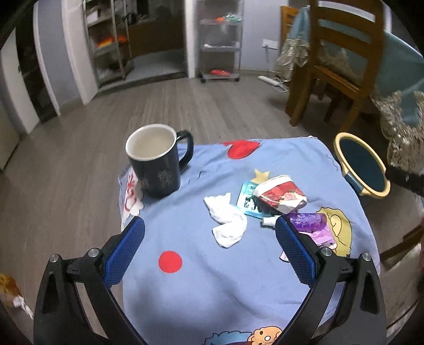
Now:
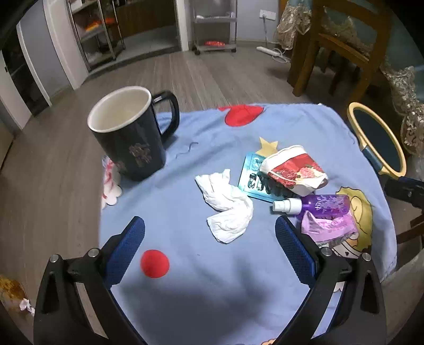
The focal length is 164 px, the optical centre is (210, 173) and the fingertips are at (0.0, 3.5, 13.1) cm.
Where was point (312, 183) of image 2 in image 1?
[292, 204]
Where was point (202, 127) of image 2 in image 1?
[209, 159]
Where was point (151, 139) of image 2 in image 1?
[172, 167]
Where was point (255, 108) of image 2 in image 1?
[252, 143]
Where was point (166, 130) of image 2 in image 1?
[181, 159]
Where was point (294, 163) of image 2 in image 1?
[280, 189]
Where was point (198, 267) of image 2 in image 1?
[205, 265]
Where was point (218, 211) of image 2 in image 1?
[220, 224]
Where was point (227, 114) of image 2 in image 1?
[230, 149]
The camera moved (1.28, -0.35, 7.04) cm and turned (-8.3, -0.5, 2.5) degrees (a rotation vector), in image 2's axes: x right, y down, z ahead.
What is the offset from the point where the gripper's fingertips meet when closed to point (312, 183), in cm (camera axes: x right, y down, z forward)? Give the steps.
Match in image 1: (292, 204)
Lens distortion: too large to triangulate
Depth by eye ≈ 16.9 cm
Right of the camera ≈ 12.3 cm
Down from the camera ≈ 1.2 cm
Offset = (right, down, depth) - fingertips = (12.3, 1.2, 16.9) - (0.0, 3.5, 13.1) = (12.3, -2.3, 3.8) cm
If I closed now, would that point be between the fingertips? no
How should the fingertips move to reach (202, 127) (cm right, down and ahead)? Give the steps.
Match in image 1: (209, 159)
Lens distortion: small
With the camera's turn undone = (209, 159) rotated by (8.3, 0.5, -2.5) degrees = (209, 135)
Parallax in y = 135 - 127 = 8 px, too small to triangulate
Depth by eye ≈ 26.4 cm
Right of the camera ≈ -1.3 cm
Down from the camera ≈ -7.7 cm
Offset = (right, down, depth) - fingertips = (-1.3, -7.7, 26.4) - (0.0, 3.5, 13.1) = (-1.3, -11.2, 13.3) cm
If I closed now, would that point be between the fingertips? no
